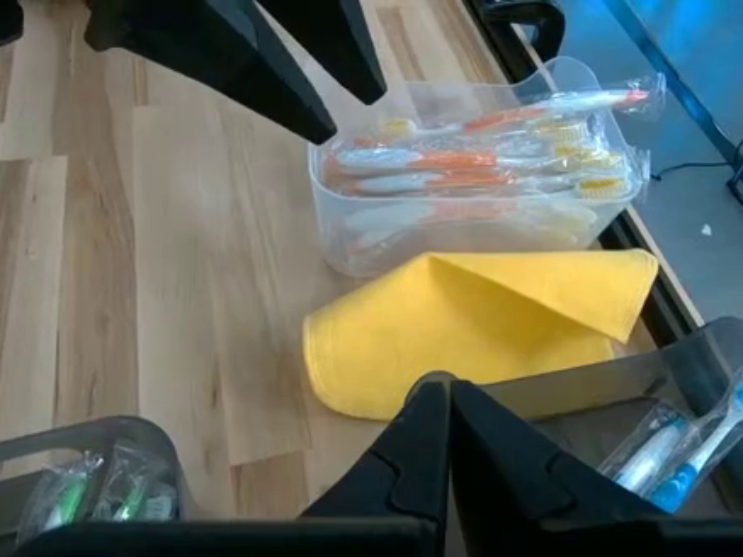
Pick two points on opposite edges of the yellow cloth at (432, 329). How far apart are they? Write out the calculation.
Real size: about 21.5 cm
Endpoints: (306, 364), (657, 268)
Size in pixels = sqrt((657 - 306)^2 + (364 - 268)^2) = 364 px
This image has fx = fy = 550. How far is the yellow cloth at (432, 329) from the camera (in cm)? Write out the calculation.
Distance from the camera = focal length * real size / size in pixels = 550 * 21.5 / 364 = 32.5 cm
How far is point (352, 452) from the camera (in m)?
0.300
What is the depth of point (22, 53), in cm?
44.2
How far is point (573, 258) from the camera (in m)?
0.342
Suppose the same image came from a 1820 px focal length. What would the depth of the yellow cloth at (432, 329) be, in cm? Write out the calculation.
Distance from the camera = focal length * real size / size in pixels = 1820 * 21.5 / 364 = 107.5 cm
